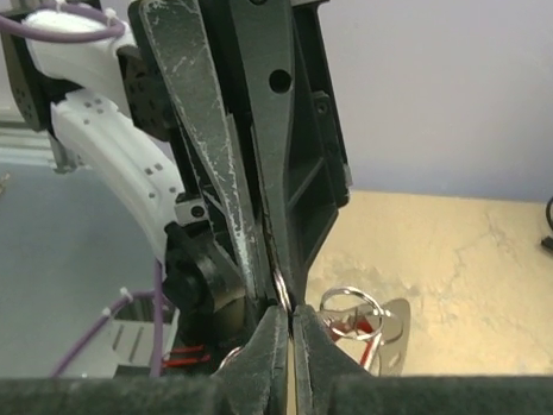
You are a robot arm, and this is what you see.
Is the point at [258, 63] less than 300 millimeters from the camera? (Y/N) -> Y
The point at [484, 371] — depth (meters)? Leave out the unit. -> 0.500
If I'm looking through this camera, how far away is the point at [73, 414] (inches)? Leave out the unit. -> 1.5
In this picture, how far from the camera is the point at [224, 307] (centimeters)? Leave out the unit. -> 46.6
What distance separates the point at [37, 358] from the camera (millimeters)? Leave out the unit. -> 498
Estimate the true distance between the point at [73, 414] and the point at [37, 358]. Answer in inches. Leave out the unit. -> 20.5
